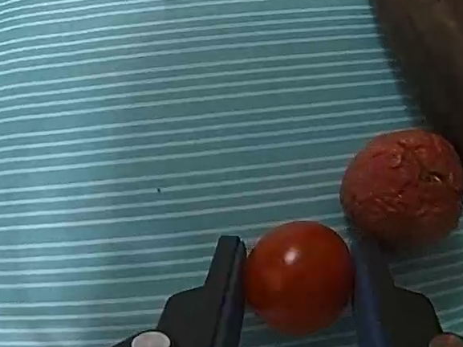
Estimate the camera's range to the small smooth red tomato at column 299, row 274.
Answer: ~10.3 cm.
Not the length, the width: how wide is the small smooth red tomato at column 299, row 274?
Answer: ~2.5 cm.
